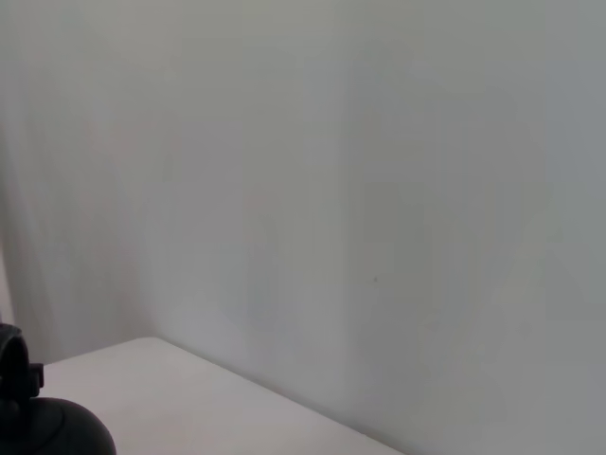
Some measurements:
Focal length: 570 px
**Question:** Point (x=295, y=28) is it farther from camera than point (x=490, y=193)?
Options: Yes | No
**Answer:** Yes

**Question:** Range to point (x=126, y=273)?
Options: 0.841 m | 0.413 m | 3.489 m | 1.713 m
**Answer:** 0.841 m

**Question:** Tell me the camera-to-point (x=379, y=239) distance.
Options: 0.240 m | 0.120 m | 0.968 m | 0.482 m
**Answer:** 0.482 m

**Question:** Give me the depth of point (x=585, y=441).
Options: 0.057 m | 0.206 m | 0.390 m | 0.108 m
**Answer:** 0.390 m

